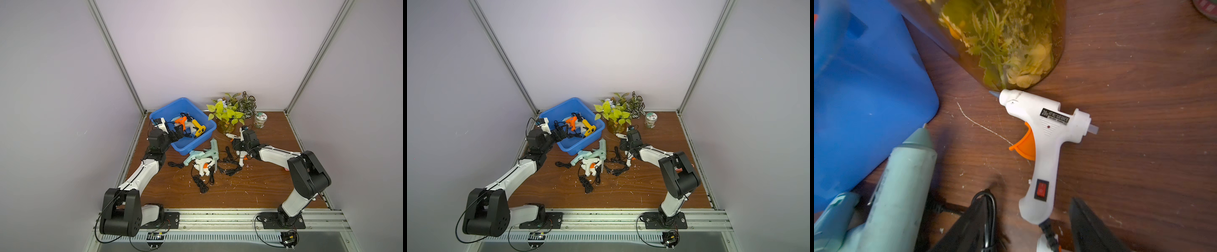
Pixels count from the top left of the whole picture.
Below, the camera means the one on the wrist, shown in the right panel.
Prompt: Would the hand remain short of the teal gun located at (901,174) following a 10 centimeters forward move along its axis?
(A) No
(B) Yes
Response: A

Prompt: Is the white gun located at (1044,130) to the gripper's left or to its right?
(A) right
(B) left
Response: A

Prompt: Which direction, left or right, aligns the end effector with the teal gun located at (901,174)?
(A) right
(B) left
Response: B

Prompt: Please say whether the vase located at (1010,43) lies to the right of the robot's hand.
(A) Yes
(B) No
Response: B

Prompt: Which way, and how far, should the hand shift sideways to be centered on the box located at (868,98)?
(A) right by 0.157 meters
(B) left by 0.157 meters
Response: B

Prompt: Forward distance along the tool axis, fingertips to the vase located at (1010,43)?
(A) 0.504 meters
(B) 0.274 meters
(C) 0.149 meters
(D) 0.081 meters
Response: D

